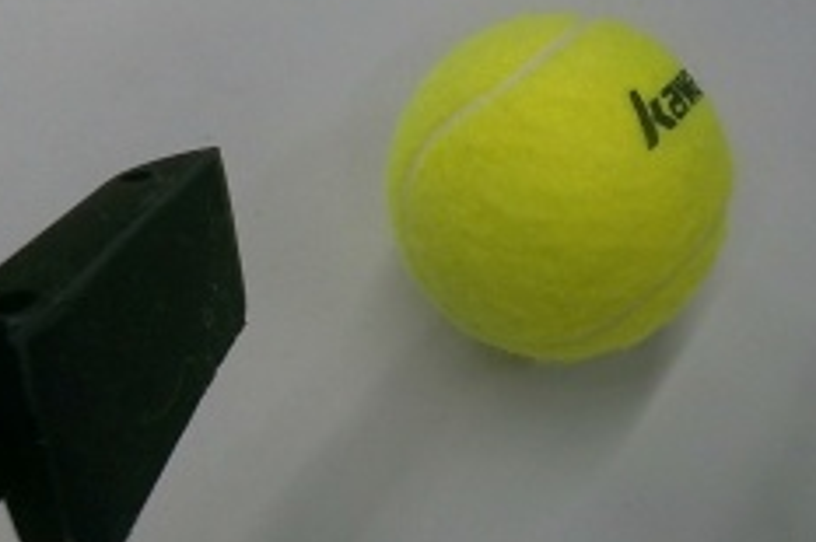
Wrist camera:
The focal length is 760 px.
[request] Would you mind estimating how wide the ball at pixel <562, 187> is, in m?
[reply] 0.060m
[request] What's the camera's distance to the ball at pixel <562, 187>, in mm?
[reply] 119mm
